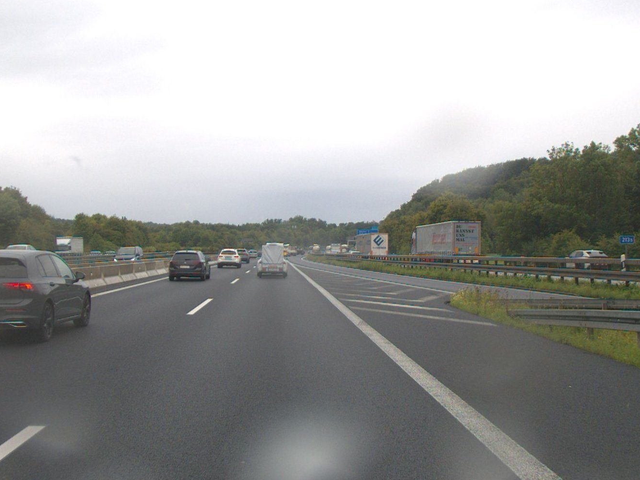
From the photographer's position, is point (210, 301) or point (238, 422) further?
point (210, 301)

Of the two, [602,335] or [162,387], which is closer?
[162,387]

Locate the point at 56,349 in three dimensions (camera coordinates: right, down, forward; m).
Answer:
(-3.97, 1.58, 11.60)

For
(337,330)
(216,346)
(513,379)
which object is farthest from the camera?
(337,330)

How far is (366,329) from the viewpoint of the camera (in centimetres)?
1539

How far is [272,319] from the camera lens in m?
17.6

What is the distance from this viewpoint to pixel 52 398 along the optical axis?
7.88 metres

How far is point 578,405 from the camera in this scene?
7900 mm

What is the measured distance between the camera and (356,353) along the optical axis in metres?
11.7

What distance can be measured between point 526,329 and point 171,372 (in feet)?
29.2

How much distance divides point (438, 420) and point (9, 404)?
4.15 m

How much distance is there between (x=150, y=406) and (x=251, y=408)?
984mm

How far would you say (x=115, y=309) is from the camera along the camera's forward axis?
64.5 feet

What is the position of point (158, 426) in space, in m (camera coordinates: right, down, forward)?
(-1.40, 1.55, 6.73)

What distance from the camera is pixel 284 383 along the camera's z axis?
8990mm

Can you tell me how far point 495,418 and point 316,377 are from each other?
8.84ft

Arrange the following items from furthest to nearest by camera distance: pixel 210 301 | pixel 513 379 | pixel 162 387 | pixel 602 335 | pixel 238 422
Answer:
1. pixel 210 301
2. pixel 602 335
3. pixel 513 379
4. pixel 162 387
5. pixel 238 422

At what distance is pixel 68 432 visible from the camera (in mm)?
6498

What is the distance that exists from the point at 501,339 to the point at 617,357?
2.17 metres

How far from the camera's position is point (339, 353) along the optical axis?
465 inches

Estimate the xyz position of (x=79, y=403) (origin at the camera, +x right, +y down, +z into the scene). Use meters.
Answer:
(-2.43, 1.57, 7.77)

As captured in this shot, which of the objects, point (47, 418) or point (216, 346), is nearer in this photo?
point (47, 418)

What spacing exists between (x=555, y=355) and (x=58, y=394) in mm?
7231
